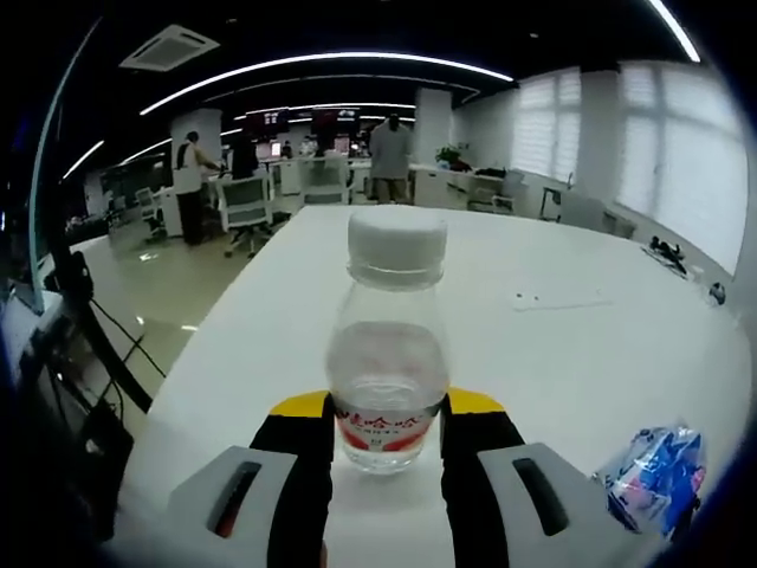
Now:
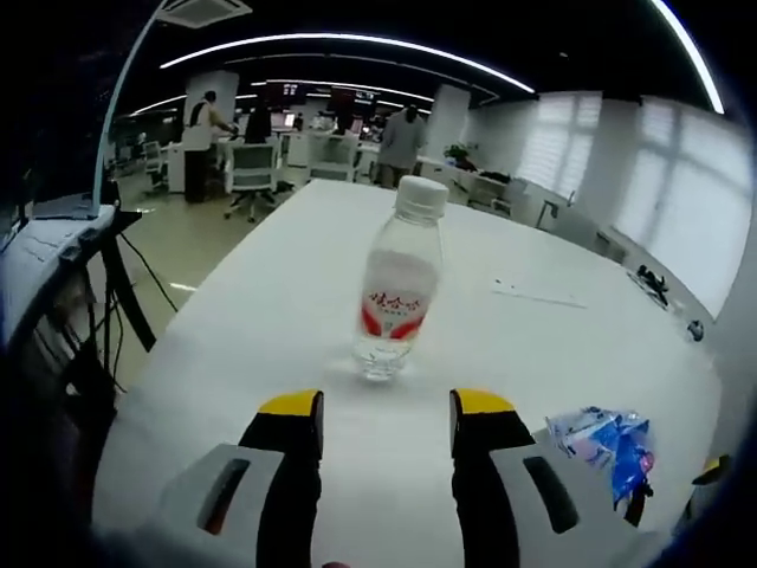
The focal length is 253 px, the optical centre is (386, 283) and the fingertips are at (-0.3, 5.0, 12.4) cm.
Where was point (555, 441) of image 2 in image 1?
[606, 496]
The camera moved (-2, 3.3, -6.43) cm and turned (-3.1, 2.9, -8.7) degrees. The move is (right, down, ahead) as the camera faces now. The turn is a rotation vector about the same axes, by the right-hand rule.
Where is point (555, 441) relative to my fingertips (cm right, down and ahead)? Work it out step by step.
Same point in image 1: (606, 496)
Lens distortion: too large to triangulate
Depth by eye ≈ 16.1 cm
Right of the camera ≈ 15.8 cm
Down from the camera ≈ 14.9 cm
Offset = (right, down, depth) − fingertips = (15.8, 14.9, 16.1) − (-0.3, 5.0, 12.4) = (16.1, 9.9, 3.7) cm
Would closing now pinch that exact spot? no
